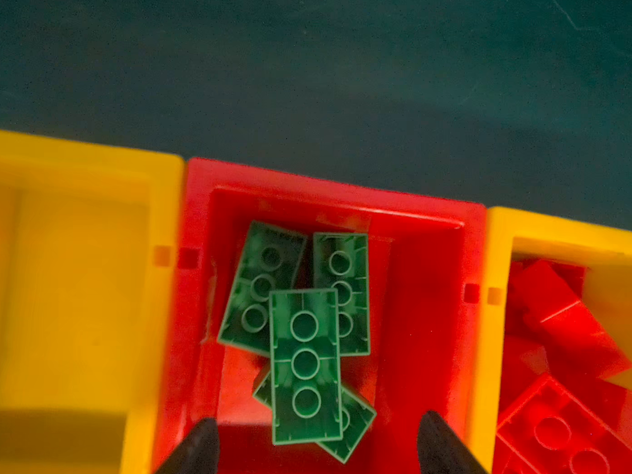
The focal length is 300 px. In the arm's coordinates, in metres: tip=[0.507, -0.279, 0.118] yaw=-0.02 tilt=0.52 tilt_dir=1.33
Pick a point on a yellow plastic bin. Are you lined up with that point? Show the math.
Yellow plastic bin: at (25, 161)
Spot straight below the gripper: (298, 377)
Error right in the image ≈ -0.099 m
Error up in the image ≈ 0.081 m
Image right, in the arm's axes = (cos(yaw), sin(yaw)) = (cos(-0.02), sin(-0.02)) = (1.000, -0.020)
Image up, in the arm's axes = (-sin(yaw), cos(yaw)) = (0.020, 1.000)
Move = error right × image right + error up × image up = -0.099 × (1.000, -0.020) + 0.081 × (0.020, 1.000) = (-0.097, 0.083) m
Goal = tip + move = (0.507, -0.279) + (-0.097, 0.083) = (0.410, -0.196) m
Length of the move = √((-0.097)² + 0.083²) = 0.128 m
Lined up (within 0.02 m)? 0.128 ≥ 0.02, so no
